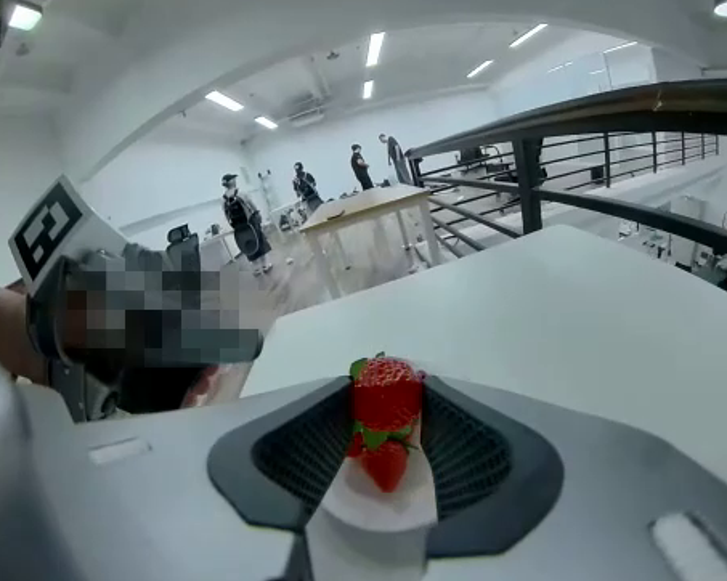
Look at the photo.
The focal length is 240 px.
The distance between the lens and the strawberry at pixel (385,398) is 99 millimeters.
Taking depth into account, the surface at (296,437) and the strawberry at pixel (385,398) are 40 millimeters apart.
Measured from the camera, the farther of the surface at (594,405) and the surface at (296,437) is the surface at (594,405).
